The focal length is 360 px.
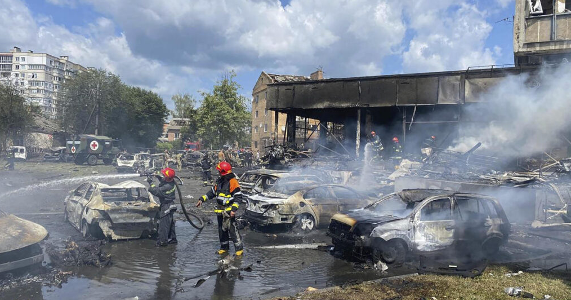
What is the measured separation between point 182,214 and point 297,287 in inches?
288

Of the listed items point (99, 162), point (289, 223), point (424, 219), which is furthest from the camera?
point (99, 162)

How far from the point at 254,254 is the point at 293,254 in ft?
2.70

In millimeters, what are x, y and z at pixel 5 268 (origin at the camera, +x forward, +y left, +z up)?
(5019, 3915, -1649)

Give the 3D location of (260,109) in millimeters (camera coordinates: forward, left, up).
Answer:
(50098, 3484, 5687)

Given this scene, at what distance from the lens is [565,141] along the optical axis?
1497 cm

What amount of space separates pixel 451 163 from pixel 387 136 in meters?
9.41

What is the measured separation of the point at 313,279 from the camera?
6.13 metres

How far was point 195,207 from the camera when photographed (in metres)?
13.4

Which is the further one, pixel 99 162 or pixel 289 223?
pixel 99 162

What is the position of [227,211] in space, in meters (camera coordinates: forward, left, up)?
(7.28, 1.17, -1.24)

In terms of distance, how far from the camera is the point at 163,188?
7866 mm

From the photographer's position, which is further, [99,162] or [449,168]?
[99,162]

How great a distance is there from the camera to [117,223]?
7.65 m

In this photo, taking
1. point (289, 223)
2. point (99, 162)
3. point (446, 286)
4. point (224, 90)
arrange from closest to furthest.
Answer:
point (446, 286)
point (289, 223)
point (99, 162)
point (224, 90)

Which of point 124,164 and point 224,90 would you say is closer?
point 124,164

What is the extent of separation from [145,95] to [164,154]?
30.8m

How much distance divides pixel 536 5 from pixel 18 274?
24446 millimetres

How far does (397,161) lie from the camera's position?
16100 millimetres

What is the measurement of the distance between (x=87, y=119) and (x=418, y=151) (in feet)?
131

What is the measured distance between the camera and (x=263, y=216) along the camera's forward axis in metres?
9.02

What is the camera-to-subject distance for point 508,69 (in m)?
15.8

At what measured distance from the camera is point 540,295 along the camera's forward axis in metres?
5.07
